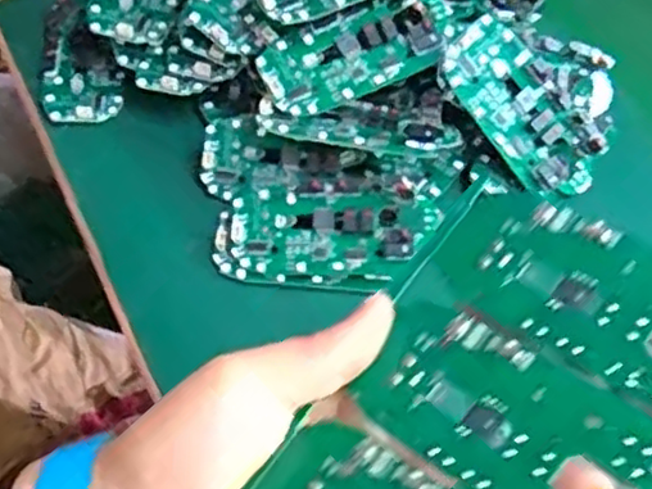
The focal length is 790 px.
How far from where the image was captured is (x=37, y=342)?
1.834 feet

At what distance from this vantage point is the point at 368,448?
23.6 cm

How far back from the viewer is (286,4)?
38.3 cm

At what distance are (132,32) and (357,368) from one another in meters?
0.259

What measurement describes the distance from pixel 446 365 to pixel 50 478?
5.19 inches

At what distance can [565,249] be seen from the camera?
9.90 inches

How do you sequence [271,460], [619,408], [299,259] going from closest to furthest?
[619,408], [271,460], [299,259]

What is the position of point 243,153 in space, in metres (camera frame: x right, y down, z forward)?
(-0.042, -0.046, 0.400)

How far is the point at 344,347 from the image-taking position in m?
0.241

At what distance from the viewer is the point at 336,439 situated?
0.786ft

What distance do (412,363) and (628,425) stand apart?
2.49 inches

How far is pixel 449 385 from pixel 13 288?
39.9cm

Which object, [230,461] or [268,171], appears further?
[268,171]

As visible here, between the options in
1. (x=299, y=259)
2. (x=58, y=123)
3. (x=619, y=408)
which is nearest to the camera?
(x=619, y=408)

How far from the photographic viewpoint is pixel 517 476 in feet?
0.715

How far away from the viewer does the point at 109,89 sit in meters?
0.439

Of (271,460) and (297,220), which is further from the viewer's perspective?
(297,220)

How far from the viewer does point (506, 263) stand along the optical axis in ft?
0.834

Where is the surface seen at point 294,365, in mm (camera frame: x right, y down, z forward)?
(-10, 36, 236)

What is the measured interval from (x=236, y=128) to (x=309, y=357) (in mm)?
192

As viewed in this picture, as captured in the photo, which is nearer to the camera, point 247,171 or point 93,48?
point 247,171

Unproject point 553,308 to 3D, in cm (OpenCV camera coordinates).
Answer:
(6.9, 2.0, 24.2)

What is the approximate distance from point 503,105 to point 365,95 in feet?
0.222
